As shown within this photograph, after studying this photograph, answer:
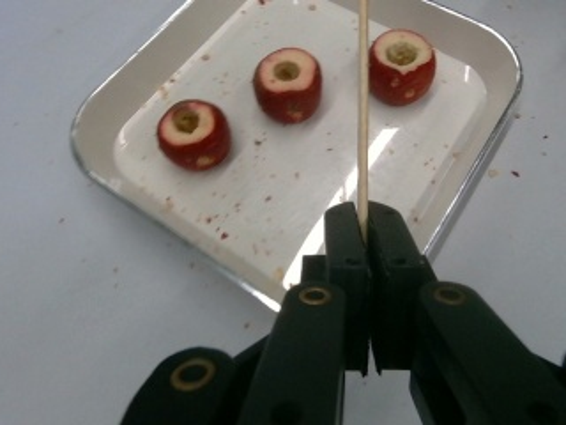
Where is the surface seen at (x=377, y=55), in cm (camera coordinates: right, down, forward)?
(3.9, -6.5, 15.6)

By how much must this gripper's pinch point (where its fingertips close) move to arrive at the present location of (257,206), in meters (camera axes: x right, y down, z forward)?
(-0.030, -0.010, 0.047)

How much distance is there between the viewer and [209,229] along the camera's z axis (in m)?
0.158

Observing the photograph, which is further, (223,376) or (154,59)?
(154,59)

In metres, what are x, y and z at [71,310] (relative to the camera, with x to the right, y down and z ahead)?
(-0.081, 0.038, 0.155)

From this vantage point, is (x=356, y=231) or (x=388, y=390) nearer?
(x=356, y=231)

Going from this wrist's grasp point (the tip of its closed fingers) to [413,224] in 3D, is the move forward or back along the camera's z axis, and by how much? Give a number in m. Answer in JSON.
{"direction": "forward", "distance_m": 0.036}

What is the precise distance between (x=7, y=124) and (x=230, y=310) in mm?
142

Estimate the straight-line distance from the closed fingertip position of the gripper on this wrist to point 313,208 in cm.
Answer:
4.5

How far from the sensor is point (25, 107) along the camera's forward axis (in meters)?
0.196

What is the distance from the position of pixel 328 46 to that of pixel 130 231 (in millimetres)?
125

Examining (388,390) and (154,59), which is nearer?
(388,390)

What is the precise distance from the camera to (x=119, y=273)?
159 mm

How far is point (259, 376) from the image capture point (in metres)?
0.053

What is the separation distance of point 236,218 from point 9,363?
0.098m

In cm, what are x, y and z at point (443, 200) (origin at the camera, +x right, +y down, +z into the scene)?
(6.3, -0.5, 14.7)

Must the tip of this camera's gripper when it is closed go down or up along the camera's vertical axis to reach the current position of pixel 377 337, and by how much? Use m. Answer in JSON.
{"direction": "down", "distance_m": 0.018}

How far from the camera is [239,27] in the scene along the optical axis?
197 millimetres

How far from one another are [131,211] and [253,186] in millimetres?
53

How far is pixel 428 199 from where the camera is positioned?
152 mm

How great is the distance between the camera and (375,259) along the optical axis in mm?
80

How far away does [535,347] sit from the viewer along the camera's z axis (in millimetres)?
129

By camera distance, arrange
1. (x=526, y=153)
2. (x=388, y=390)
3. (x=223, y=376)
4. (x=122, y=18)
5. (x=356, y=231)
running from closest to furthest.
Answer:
(x=223, y=376) < (x=356, y=231) < (x=388, y=390) < (x=526, y=153) < (x=122, y=18)

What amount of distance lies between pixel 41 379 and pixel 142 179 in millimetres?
83

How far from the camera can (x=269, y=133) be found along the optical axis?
0.171 m

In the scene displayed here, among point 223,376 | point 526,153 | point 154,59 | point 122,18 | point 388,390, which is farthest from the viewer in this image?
point 122,18
